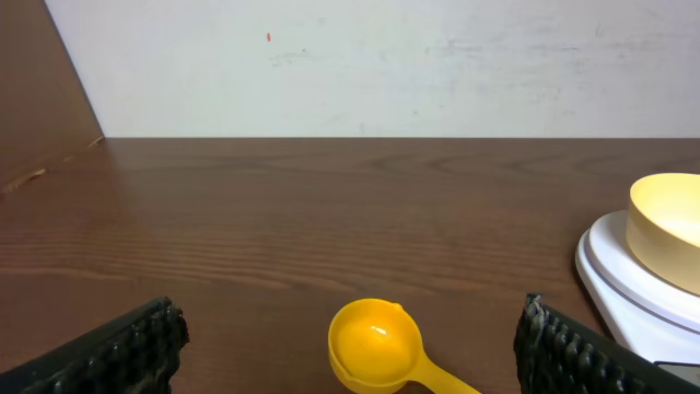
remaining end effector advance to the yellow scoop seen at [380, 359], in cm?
~10.1 centimeters

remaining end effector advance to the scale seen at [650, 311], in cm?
~12.3 centimeters

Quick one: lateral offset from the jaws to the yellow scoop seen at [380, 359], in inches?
right: 0.8 inches

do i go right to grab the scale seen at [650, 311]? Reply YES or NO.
YES

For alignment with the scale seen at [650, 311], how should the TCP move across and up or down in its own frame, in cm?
right: 21.7 centimeters; down: 11.5 centimeters

